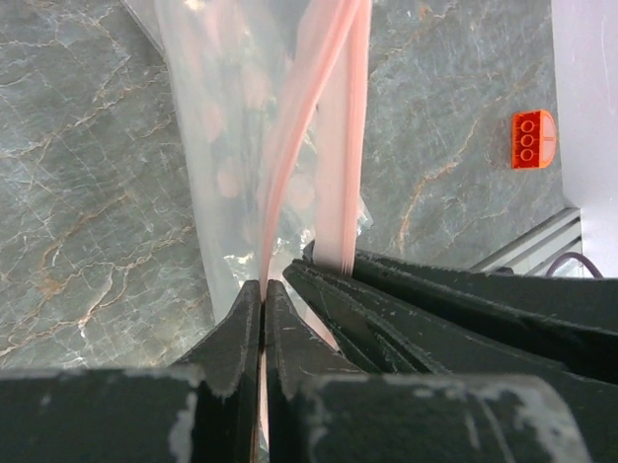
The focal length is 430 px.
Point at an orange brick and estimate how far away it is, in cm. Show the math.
Location: (533, 139)
Opposite edges: (533, 111), (533, 168)
Size in pixels = 168 − 111 = 57 px
Physical size ≈ 6.4 cm
Depth = focal length × physical size ÷ size in pixels = 430 × 6.4 ÷ 57 = 48.3 cm
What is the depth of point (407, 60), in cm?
38.5
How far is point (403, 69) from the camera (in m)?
0.382
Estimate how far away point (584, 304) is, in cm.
10.3
